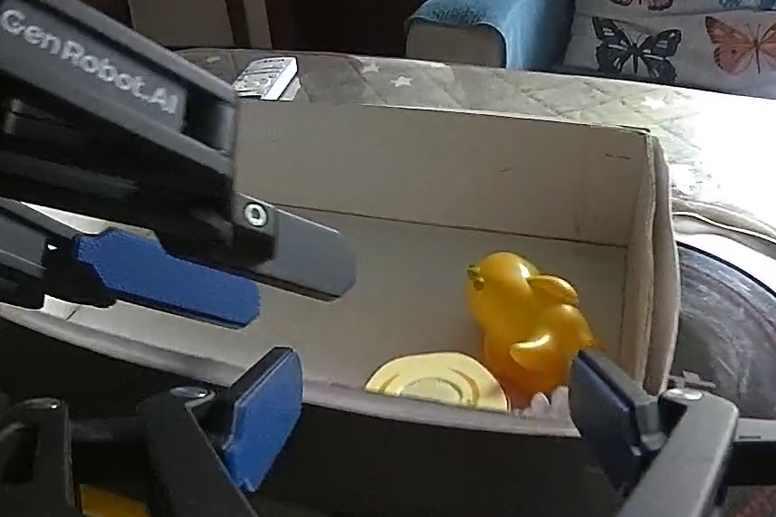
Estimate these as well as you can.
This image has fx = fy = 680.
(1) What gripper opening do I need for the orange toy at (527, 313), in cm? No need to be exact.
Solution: 4 cm
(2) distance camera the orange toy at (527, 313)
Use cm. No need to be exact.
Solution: 25 cm
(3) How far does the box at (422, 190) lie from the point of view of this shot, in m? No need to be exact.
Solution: 0.36 m
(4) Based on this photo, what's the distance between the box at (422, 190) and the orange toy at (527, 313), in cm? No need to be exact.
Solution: 13 cm
